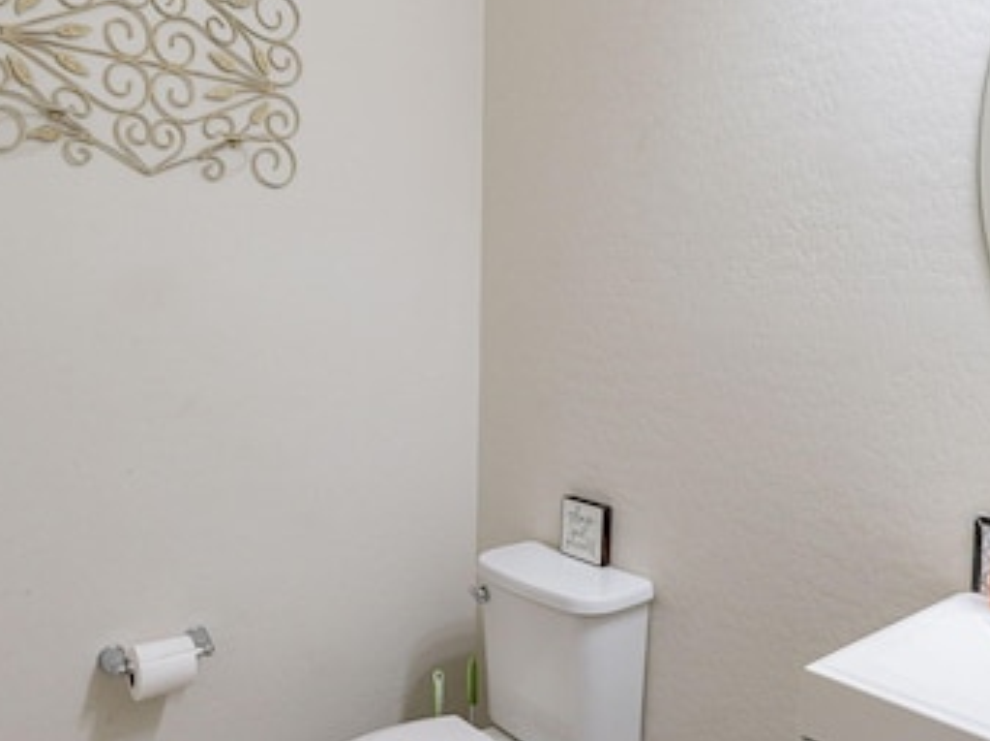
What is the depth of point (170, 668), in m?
1.474
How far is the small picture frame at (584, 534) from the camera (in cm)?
167.6
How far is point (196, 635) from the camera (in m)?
1.477
